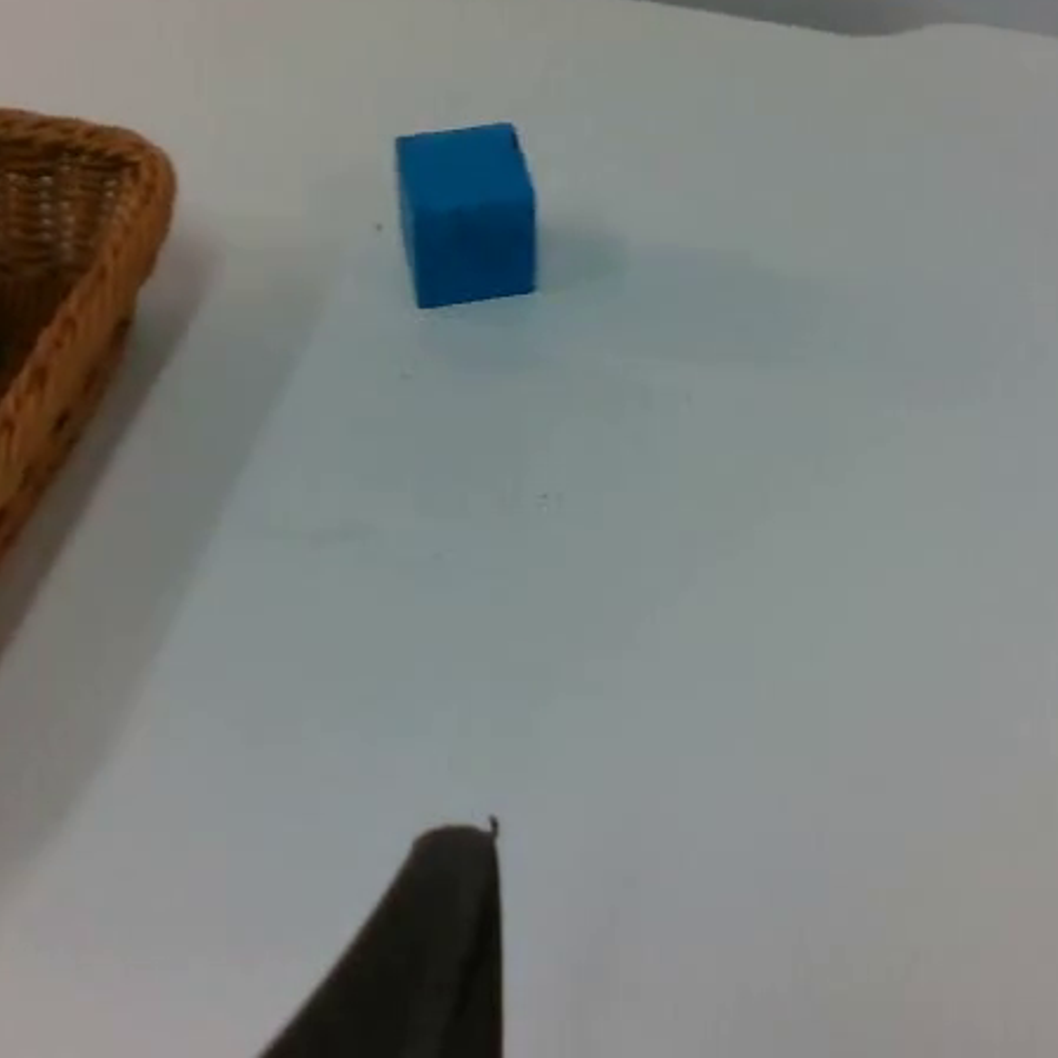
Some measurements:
- I need the width of the blue cube. (in cm) Just the number.
= 5.0
- How far is the blue cube from where the picture was taken? (in cm) Just the number.
= 55.4
- If I'm looking through this camera, how far away is the basket? (in cm) Just the number.
= 56.0
